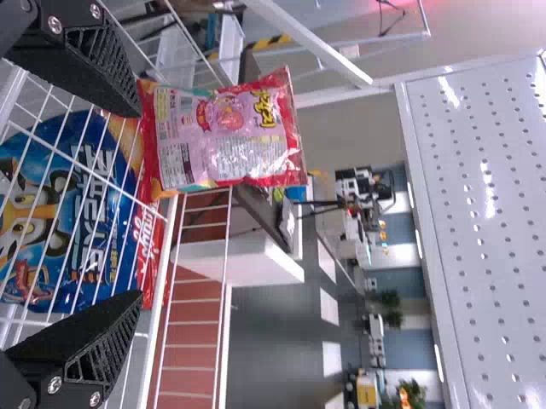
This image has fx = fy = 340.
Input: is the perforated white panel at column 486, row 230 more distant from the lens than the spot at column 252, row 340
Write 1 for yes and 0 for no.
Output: 0
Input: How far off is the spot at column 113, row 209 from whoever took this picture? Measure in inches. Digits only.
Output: 17.1
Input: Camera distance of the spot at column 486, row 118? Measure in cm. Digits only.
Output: 40.9
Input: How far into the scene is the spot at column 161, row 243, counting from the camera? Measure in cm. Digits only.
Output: 48.6
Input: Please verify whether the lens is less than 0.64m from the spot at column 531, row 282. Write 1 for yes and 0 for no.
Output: 1
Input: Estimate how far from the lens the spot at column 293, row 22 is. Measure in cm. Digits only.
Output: 40.4
